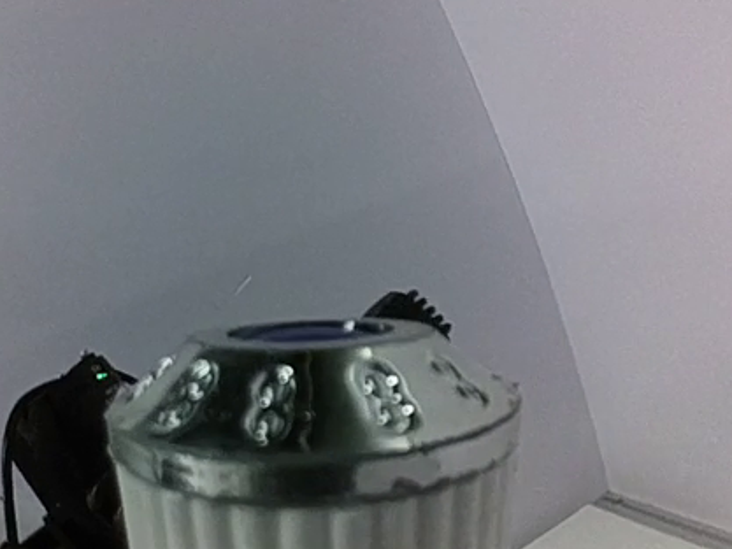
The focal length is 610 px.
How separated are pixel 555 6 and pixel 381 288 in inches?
14.80

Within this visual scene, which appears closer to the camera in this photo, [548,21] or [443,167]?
[548,21]

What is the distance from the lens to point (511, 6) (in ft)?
2.126

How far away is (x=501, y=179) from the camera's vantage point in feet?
2.529

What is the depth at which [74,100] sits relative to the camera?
0.590 metres

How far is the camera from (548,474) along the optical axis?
779 millimetres

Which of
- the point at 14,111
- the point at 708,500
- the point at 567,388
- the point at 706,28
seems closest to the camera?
the point at 706,28

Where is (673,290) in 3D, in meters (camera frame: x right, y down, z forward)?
(0.327, 0.015, 0.589)

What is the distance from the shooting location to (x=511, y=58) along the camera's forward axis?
688mm

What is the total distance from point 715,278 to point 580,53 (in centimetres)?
26.8

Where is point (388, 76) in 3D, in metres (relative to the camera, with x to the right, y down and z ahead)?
(0.030, -0.245, 0.722)

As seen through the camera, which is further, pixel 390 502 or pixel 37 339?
pixel 37 339

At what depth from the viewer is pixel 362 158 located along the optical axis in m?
0.705

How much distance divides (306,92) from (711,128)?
1.446 ft

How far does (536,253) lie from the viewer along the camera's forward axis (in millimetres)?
785

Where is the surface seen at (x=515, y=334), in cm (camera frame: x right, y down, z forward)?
(19.4, 7.6, 76.7)

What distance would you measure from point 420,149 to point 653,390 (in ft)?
1.337

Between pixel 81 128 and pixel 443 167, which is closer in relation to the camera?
pixel 81 128

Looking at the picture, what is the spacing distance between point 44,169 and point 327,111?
327 mm

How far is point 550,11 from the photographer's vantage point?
1.961ft

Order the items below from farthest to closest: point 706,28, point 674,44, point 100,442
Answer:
1. point 674,44
2. point 706,28
3. point 100,442

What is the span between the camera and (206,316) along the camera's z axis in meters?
0.634

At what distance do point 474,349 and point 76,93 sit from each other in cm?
55.9
